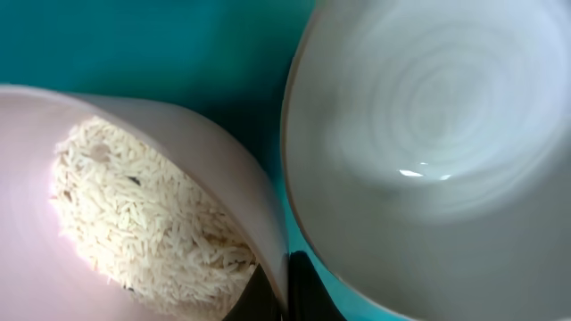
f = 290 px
deeper of the surface at [410, 36] and the surface at [58, 86]: The surface at [58, 86]
extra depth of the surface at [467, 113] over the surface at [281, 266]: 27 millimeters
the surface at [554, 228] observed depth: 95 millimeters
estimated depth of the surface at [232, 234]: 112 millimeters
